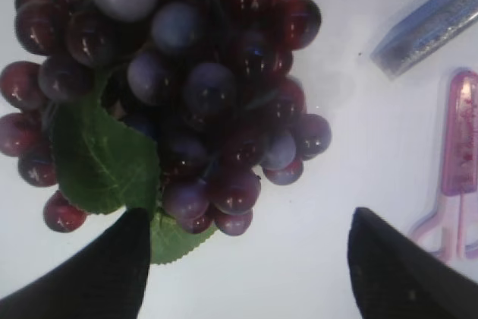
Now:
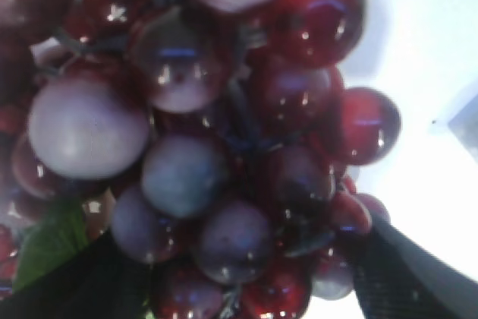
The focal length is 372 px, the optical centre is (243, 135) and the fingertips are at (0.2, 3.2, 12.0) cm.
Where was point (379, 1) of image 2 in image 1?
out of view
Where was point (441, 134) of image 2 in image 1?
[365, 63]
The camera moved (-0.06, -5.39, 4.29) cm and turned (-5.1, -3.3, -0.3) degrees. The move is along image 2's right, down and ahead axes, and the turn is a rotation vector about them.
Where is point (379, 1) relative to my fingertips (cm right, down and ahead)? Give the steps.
In image 1: out of view, so can't triangulate
Depth by eye ≈ 10.6 cm
Right of the camera = (x − centre x) × depth ÷ focal length = (379 − 243) × 10.6 ÷ 372 = 3.9 cm
Down from the camera = (y − centre y) × depth ÷ focal length = (1 − 135) × 10.6 ÷ 372 = -3.8 cm
Offset = (right, down, depth) − fingertips = (3.9, -3.8, 10.6) − (0.2, 3.2, 12.0) = (3.7, -7.0, -1.4) cm
Between the fingers? no
